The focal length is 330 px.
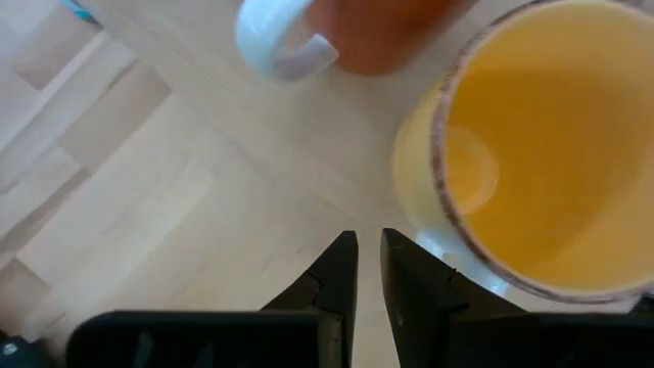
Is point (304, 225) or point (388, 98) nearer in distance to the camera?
point (388, 98)

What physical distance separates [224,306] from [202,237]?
2.79 inches

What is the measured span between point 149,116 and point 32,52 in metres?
0.130

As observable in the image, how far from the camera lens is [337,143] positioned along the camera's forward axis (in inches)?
7.43

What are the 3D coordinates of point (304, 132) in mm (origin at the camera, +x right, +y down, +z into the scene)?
(-15, -32, 188)

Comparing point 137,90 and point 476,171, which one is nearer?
point 476,171

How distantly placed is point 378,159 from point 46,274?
343 millimetres

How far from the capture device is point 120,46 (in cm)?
32.6

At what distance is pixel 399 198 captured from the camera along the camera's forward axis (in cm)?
18.9

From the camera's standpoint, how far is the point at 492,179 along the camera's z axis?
0.596 ft

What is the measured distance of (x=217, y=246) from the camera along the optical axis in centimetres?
32.6

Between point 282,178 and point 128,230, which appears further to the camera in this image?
point 128,230

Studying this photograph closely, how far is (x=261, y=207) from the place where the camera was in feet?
1.079

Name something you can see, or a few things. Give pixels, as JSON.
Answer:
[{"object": "orange mug", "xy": [531, 175]}]

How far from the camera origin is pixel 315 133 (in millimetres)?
188

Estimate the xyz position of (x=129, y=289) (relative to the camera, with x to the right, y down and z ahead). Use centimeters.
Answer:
(-19.6, 9.9, 32.1)

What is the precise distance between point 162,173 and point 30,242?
0.468 feet

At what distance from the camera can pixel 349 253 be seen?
0.082m
